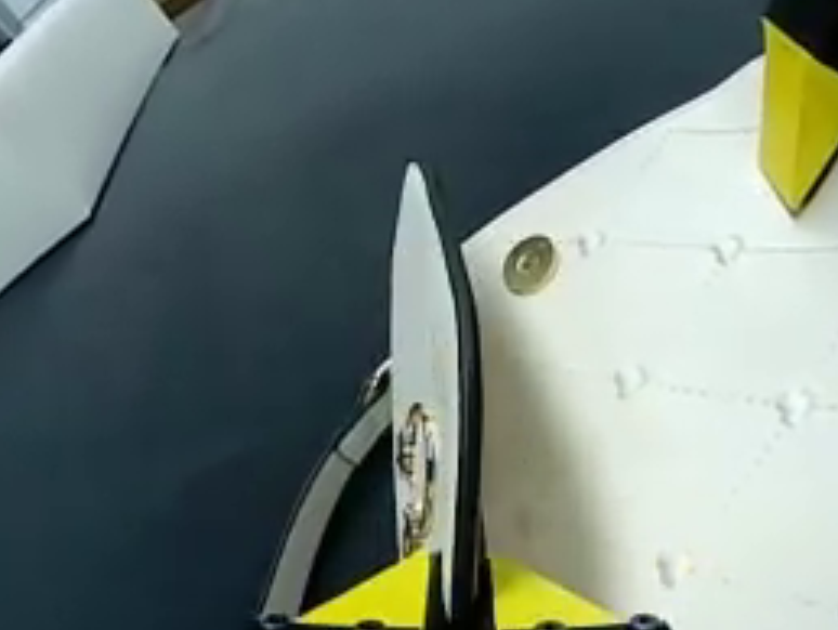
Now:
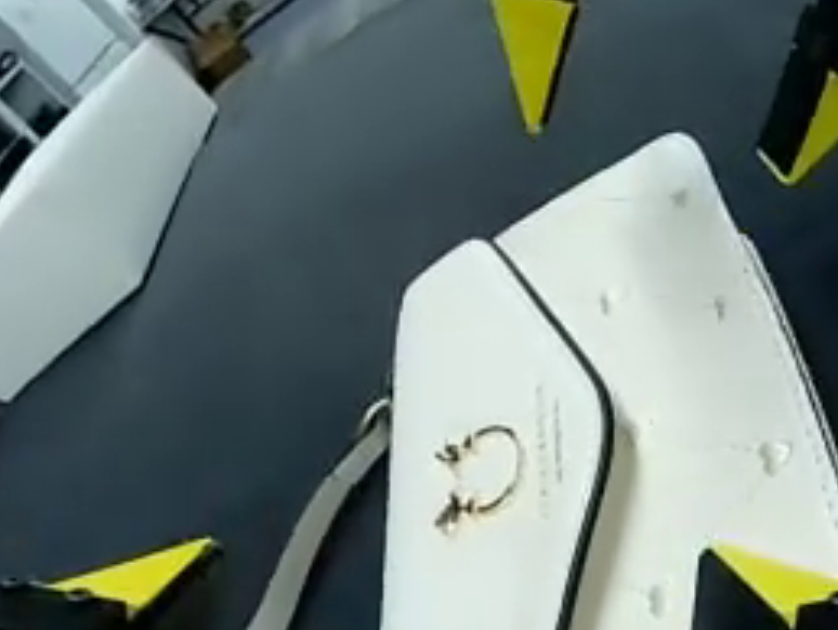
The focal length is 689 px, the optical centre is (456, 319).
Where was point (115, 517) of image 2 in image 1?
[70, 477]
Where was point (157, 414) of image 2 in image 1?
[110, 361]
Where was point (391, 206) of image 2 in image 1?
[390, 135]
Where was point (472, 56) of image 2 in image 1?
out of view
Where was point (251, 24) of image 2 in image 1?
out of view
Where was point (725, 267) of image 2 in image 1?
out of view
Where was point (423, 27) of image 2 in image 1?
out of view
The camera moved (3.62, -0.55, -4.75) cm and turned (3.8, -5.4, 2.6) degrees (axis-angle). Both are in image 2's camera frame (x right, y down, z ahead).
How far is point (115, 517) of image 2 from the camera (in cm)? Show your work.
Match in image 1: (70, 477)
Lens distortion: too large to triangulate
Depth ≈ 40.9 cm
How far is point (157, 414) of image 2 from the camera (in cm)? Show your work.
Match in image 1: (110, 361)
Lens distortion: too large to triangulate
Depth ≈ 45.5 cm
